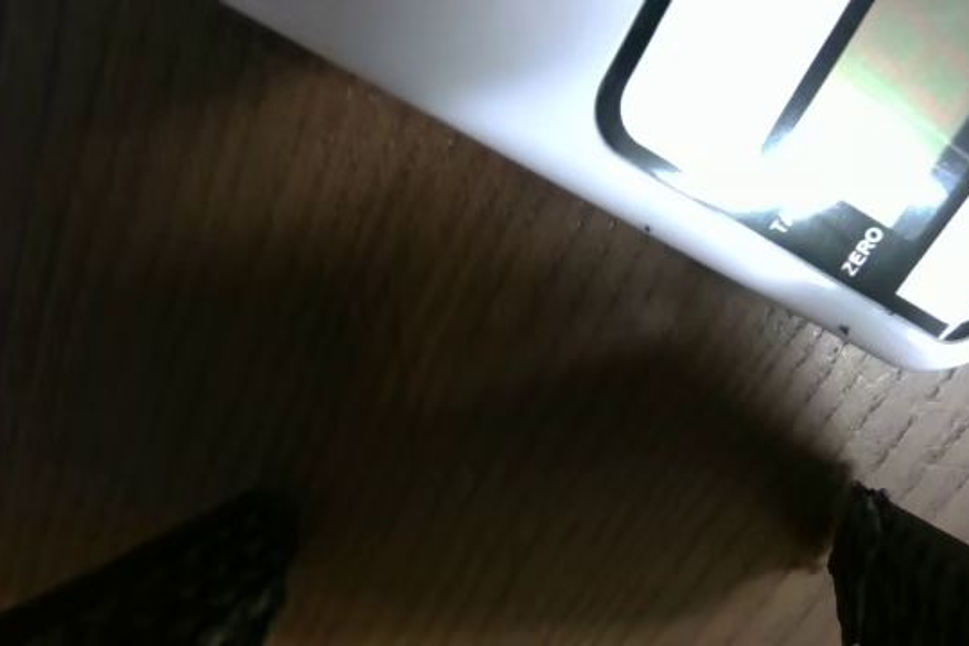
You're looking through the wrist camera. How would you move to aim straight at the scale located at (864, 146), in cm?
right 3.3 / up 6.2

